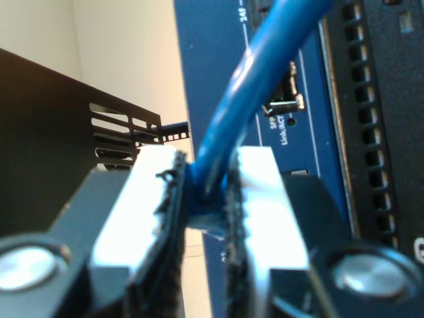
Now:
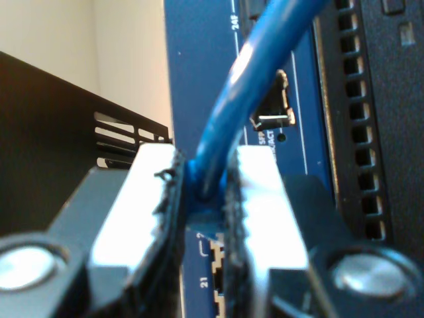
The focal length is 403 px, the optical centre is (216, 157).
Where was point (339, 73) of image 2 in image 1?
[345, 60]
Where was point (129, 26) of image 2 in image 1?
[111, 14]
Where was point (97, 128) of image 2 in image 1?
[93, 119]
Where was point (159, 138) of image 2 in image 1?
[151, 126]
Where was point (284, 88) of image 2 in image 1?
[292, 75]
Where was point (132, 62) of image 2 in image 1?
[115, 51]
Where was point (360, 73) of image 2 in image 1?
[364, 59]
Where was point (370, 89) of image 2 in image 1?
[374, 73]
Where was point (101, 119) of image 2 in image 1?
[96, 110]
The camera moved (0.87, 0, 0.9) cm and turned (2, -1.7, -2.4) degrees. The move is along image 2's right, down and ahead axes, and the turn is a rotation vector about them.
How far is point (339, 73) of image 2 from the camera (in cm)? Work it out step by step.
Match in image 1: (345, 60)
Lens distortion: small
Corrected for the turn = (345, 60) rotated by (-2, 1.7, 2.4) degrees = (361, 80)
Shift in x = 361 - 339 = 22 px
Pixels from centre = 361 - 216 = 145 px
Depth = (focal length × move right - pixels from centre × move ahead) / shift = (403 × 0.87 - 145 × 0.9) / 22 = (350.61 - 130.5) / 22 = 220.11 / 22 = 10.0 cm
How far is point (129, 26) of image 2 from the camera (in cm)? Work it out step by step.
Match in image 1: (111, 14)
Lens distortion: small
Corrected for the turn = (111, 14) rotated by (-2, 1.7, 2.4) degrees = (130, 27)
Shift in x = 130 - 129 = 1 px, too small to triangulate
Depth by eye ≈ 318.8 cm
